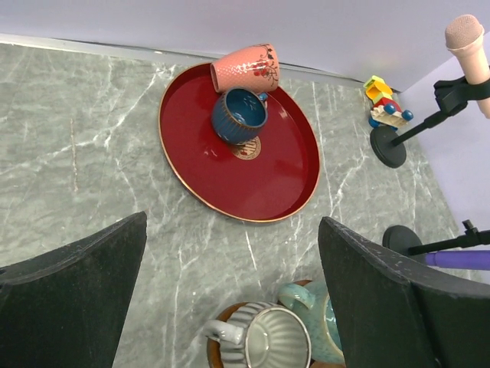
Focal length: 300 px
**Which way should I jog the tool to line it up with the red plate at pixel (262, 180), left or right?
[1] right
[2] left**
[1] right

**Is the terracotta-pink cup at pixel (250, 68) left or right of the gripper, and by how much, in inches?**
0.5 in right

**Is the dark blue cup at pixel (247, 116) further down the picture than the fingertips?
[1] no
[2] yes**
[1] no

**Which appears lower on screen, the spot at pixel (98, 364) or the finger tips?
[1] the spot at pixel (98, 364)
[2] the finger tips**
[1] the spot at pixel (98, 364)

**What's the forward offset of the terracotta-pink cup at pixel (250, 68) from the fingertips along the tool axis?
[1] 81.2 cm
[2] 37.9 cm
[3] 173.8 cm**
[2] 37.9 cm

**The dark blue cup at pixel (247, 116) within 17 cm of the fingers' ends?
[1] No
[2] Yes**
[1] No

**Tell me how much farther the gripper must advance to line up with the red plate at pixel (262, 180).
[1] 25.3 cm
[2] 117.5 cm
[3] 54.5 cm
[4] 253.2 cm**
[1] 25.3 cm

